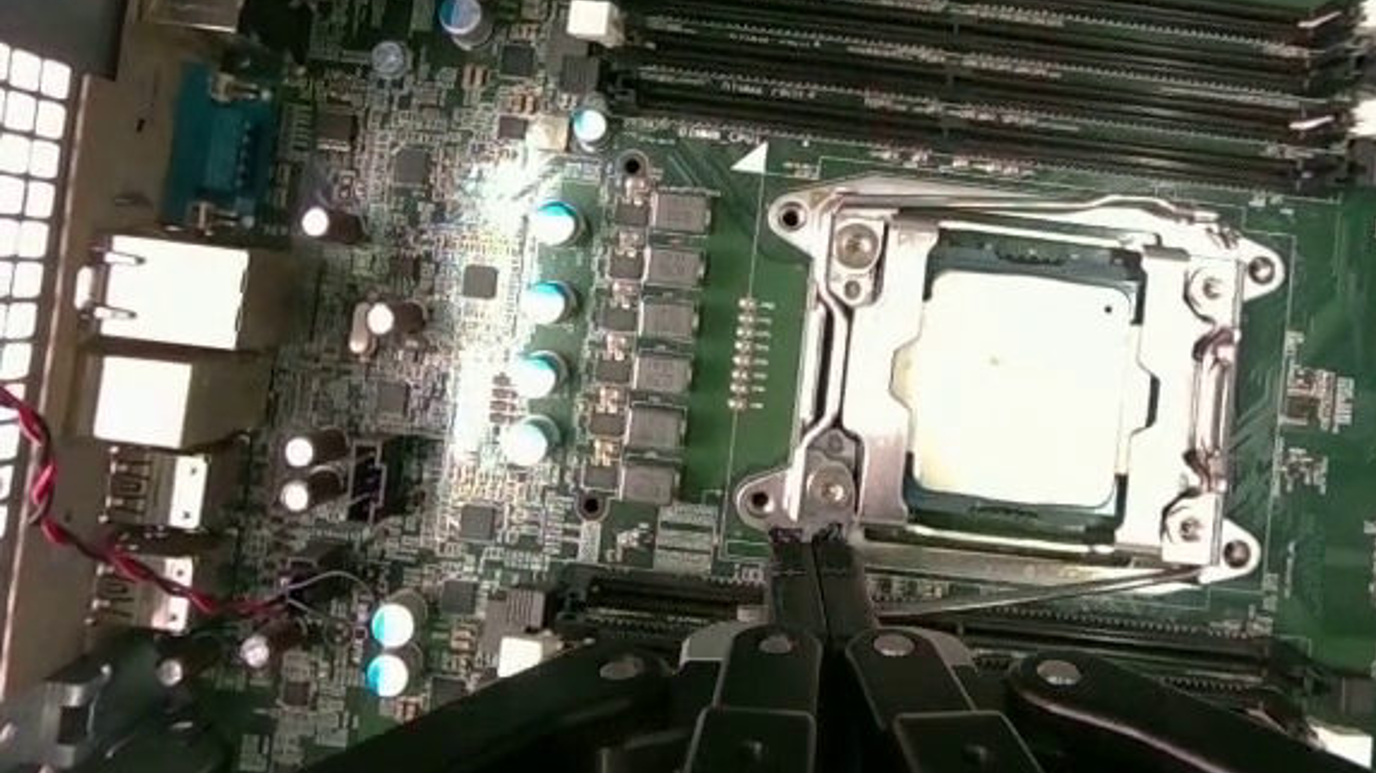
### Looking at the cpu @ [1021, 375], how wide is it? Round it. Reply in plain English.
Looks like 5 cm.

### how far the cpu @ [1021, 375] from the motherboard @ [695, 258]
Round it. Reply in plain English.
About 7 cm, straight-line.

